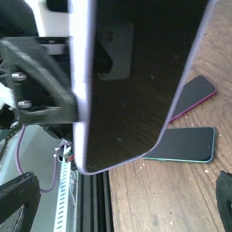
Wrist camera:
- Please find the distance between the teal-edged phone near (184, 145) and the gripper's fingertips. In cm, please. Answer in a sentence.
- The teal-edged phone near (184, 145) sits 28.7cm from the gripper's fingertips.
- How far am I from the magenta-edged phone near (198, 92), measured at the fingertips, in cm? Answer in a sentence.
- Right now, the magenta-edged phone near (198, 92) is 36.4cm from the gripper tips.
